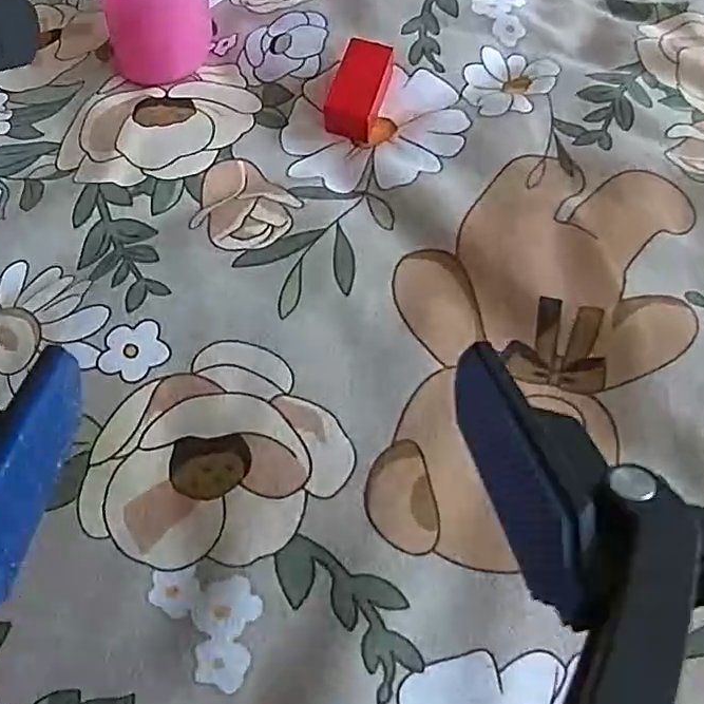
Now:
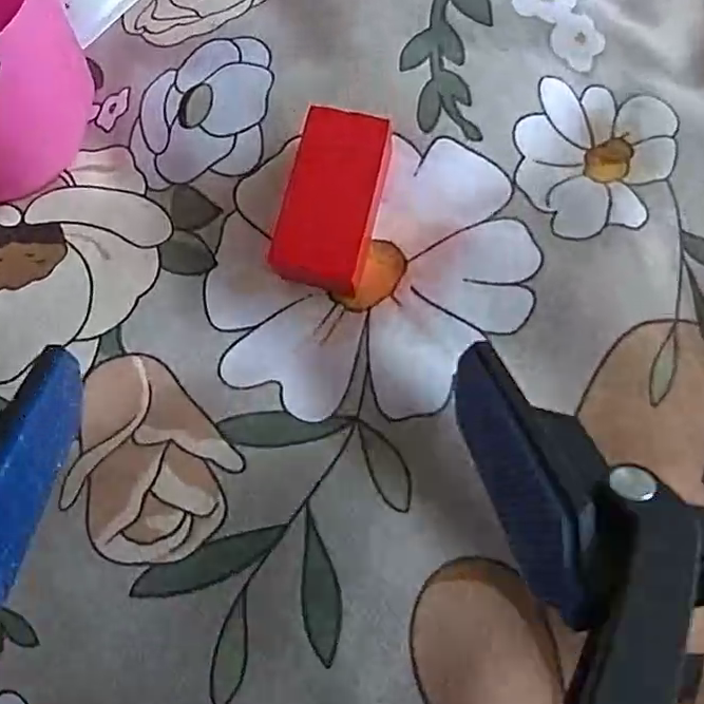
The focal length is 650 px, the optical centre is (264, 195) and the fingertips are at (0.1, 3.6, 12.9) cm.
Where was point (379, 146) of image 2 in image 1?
[385, 61]
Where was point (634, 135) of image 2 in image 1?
[533, 75]
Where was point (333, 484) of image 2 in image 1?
[351, 215]
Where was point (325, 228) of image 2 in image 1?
[353, 95]
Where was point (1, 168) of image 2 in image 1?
[156, 65]
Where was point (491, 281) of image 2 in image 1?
[442, 132]
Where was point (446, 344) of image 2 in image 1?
[418, 159]
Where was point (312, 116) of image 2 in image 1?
[351, 43]
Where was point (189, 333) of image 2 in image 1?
[270, 153]
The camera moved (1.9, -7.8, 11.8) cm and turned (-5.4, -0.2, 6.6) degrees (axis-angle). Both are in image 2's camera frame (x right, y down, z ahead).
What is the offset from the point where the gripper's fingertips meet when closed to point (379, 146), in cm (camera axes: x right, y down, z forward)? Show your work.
Match in image 1: (385, 61)
Lens distortion: small
Corrected for the turn = (385, 61) rotated by (5.4, 0.2, -6.6) degrees = (370, -18)
Parallax in y = -18 - 146 = -164 px
Pixels from centre = -18 - 195 = -213 px
Depth = (focal length × move down - pixels from centre × move ahead) / parallax = (650 × (-7.8) - (-213) × 11.8) / (-164) = (-5070 - (-2513.4)) / (-164) = -2556.6 / (-164) = 15.6 cm
Right of the camera = (x - centre x) × depth / focal length = (379 - 264) × 15.6 / 650 = 2.8 cm
Down from the camera = (y - centre y) × depth / focal length = (146 - 195) × 15.6 / 650 = -1.2 cm
From the fingertips = (right, down, depth) - fingertips = (2.8, -1.2, 15.6) - (0.1, 3.6, 12.9) = (2.7, -4.8, 2.7) cm
If I closed now, would that point be between the fingertips? no
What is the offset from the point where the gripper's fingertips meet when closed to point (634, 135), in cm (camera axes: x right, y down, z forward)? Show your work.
Match in image 1: (533, 75)
Lens distortion: too large to triangulate
Depth ≈ 14.9 cm
Right of the camera ≈ 9.6 cm
Down from the camera ≈ -1.6 cm
From the fingertips = (right, down, depth) - fingertips = (9.6, -1.6, 14.9) - (0.1, 3.6, 12.9) = (9.5, -5.2, 2.0) cm
If I closed now, would that point be between the fingertips? no
